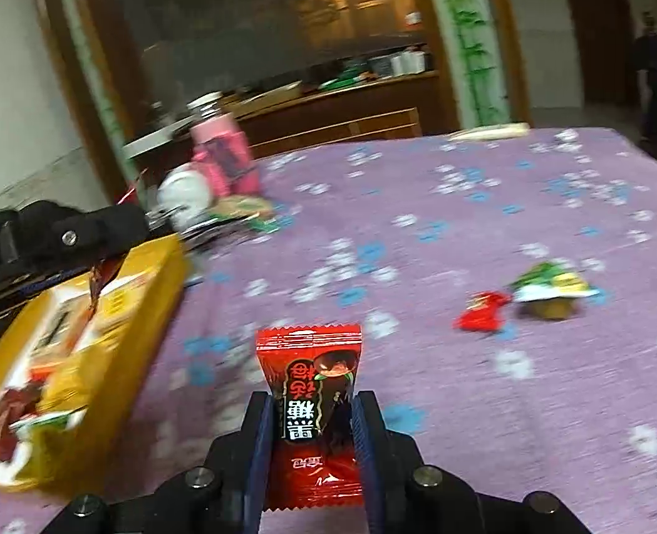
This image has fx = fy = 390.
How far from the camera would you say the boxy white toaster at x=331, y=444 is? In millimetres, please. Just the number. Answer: not in view
Point to a small red candy. Answer: x=480, y=311
I want to know how far the surface at x=476, y=16 is from the camera. In millimetres, please. Just the number. Answer: 1071
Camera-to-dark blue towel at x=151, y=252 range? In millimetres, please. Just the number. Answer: dark blue towel not visible
